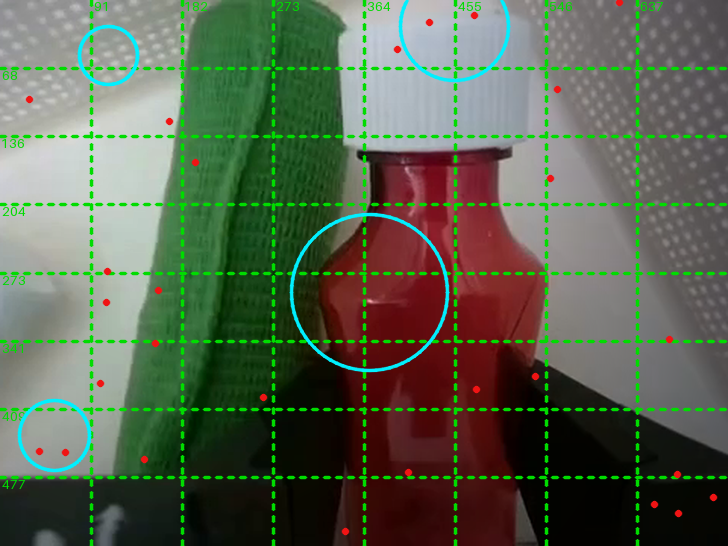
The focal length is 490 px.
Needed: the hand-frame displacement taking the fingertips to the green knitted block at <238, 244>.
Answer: 3.6 cm left, 2.9 cm up, 0.5 cm back
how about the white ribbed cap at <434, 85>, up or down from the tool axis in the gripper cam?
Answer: up
